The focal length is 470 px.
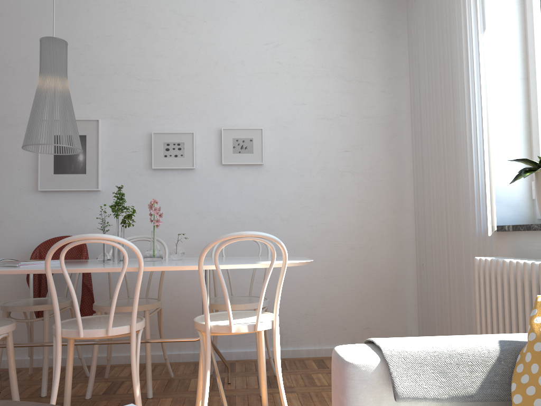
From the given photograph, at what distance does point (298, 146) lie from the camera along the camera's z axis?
357 cm

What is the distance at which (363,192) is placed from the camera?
141 inches

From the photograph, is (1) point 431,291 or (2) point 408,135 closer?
(1) point 431,291

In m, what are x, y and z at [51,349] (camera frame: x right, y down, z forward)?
(-1.57, 0.99, 3.36)

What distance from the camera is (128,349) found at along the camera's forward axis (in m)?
3.40

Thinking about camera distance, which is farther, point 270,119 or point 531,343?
point 270,119

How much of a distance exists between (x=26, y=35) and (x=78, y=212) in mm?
1376

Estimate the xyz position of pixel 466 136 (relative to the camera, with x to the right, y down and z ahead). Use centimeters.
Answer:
(111, -43, 266)

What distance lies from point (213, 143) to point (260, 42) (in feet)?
2.83

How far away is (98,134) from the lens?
342 cm

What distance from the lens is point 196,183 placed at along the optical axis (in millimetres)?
3500

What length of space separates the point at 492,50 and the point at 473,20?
0.20 metres

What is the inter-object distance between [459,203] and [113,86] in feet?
8.38

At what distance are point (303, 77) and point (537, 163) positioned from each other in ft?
6.36

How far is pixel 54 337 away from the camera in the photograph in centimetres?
205

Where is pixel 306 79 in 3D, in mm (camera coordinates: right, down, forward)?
(279, -1018, 3609)

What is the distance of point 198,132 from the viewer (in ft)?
11.6

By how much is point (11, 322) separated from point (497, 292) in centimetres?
226

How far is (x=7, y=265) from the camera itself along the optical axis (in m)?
2.23

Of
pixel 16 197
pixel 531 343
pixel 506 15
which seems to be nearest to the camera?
pixel 531 343

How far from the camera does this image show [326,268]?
354 centimetres

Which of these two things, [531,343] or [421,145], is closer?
[531,343]

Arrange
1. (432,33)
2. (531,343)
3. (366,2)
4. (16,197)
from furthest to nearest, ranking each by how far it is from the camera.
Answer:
(366,2), (16,197), (432,33), (531,343)
